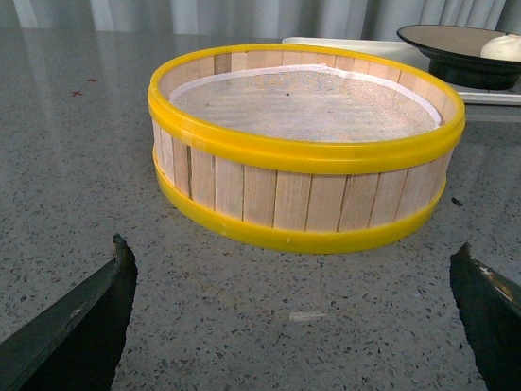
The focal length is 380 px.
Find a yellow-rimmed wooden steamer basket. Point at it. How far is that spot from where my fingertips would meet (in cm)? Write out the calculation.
Where the fingertips would meet: at (288, 266), depth ~ 10.2 cm
Yellow-rimmed wooden steamer basket: at (292, 195), depth ~ 19.3 cm
Ahead = object depth - fingertip depth = 19.3 - 10.2 = 9.1 cm
Right of the fingertips ~ 1.0 cm
Down from the fingertips ~ -1.7 cm
Total distance = sqrt(ahead**2 + right**2 + down**2) = sqrt(9.1**2 + 1.0**2 + (-1.7)**2) = 9.3 cm
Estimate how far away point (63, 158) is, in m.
0.29
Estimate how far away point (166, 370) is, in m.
0.15
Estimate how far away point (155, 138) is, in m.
0.24
